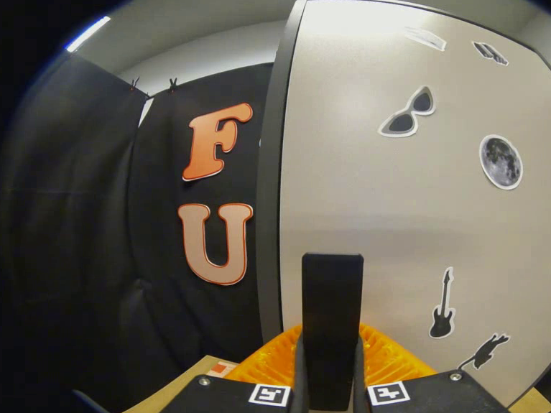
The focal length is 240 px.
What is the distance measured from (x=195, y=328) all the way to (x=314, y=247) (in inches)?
31.41

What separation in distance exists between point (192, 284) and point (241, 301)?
18.8 centimetres

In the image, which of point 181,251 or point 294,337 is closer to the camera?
point 294,337

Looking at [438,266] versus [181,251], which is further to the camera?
[181,251]

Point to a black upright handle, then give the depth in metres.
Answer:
(332,295), 0.105 metres

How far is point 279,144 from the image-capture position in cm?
15.4

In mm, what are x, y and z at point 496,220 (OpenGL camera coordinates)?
(138, -6, -100)

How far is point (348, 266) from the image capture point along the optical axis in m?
0.104

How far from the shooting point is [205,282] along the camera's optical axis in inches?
27.03

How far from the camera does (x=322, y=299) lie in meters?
0.106

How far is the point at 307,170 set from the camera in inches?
5.73

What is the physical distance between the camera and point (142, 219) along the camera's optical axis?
76.9 cm

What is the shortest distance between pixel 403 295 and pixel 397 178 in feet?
0.273

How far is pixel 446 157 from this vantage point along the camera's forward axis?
0.116 metres

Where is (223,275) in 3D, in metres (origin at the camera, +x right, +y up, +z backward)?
(-0.159, -0.225, -0.656)

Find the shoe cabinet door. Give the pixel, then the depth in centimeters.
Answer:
(440, 195), 11.6 centimeters

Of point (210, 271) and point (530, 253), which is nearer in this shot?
point (530, 253)

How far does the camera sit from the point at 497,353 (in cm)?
8.1

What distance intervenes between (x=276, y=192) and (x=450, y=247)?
11.7cm
